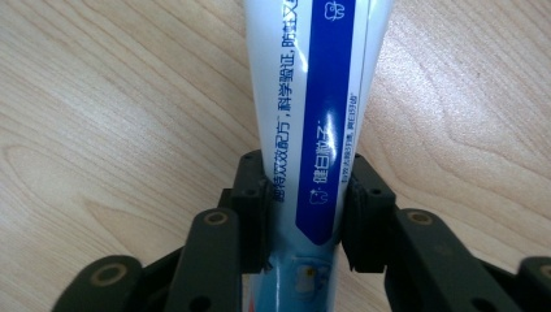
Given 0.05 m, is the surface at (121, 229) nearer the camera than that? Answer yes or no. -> No
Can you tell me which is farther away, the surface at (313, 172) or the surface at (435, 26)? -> The surface at (435, 26)
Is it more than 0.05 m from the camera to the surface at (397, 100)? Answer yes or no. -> Yes
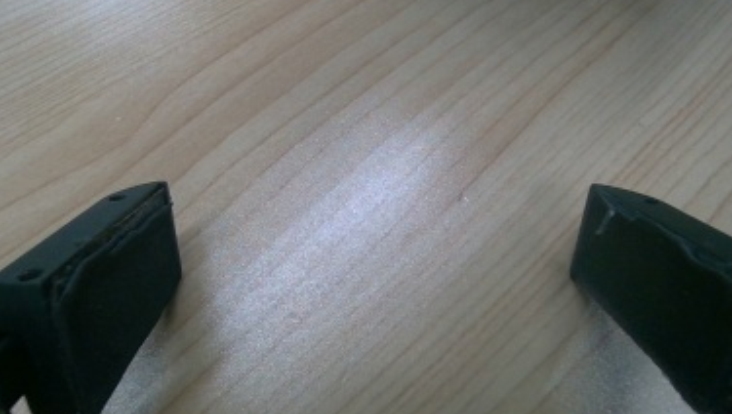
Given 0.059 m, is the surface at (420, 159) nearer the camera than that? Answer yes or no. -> No
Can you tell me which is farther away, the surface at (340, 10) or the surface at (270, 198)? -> The surface at (340, 10)
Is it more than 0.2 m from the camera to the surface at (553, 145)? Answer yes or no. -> No
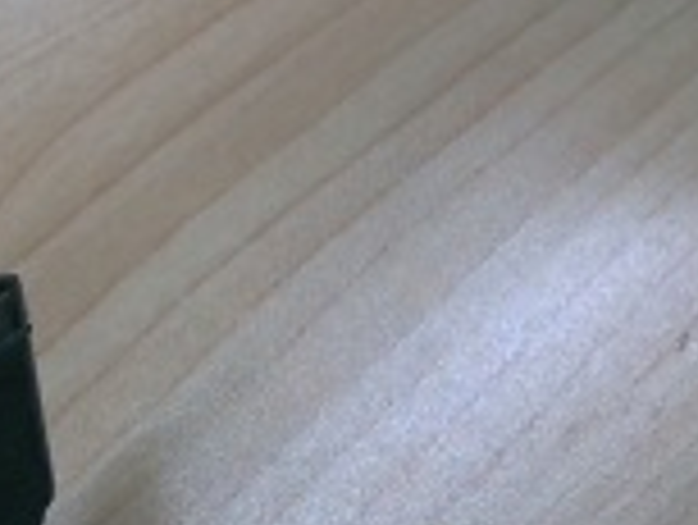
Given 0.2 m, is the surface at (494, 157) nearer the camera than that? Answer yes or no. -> Yes
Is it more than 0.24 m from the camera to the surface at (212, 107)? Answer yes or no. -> No
